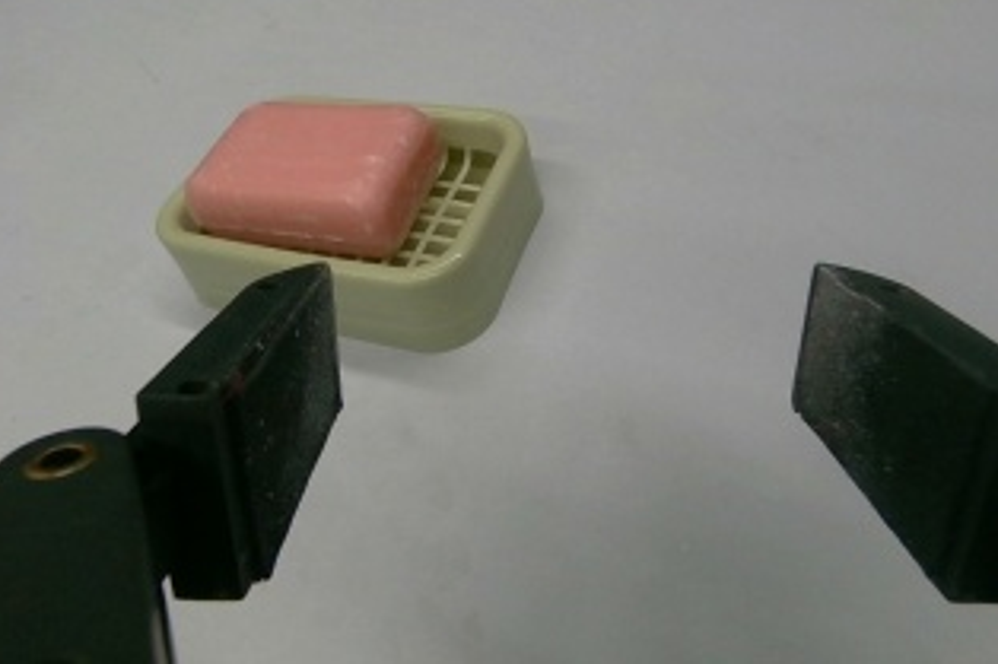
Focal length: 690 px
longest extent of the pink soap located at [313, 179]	8 centimeters
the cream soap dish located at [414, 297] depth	21 centimeters
